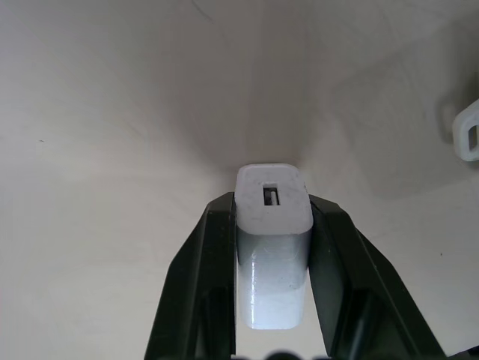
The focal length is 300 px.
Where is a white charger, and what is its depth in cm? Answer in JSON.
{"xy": [272, 255], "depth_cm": 8.2}
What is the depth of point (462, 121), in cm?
9.3
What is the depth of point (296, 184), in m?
0.091
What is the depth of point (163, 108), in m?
0.094
